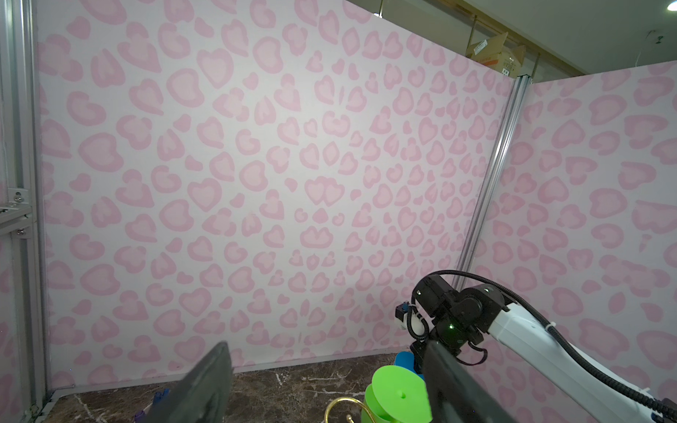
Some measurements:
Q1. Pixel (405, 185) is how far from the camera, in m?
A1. Roughly 0.798 metres

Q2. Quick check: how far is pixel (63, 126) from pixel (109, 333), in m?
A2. Roughly 0.431 metres

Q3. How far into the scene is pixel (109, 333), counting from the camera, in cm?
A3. Roughly 54.7 centimetres

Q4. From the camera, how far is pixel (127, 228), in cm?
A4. Roughly 51.8 centimetres

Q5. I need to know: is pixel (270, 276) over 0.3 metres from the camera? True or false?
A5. True

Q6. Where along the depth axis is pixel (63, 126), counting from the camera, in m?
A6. Roughly 0.441 metres

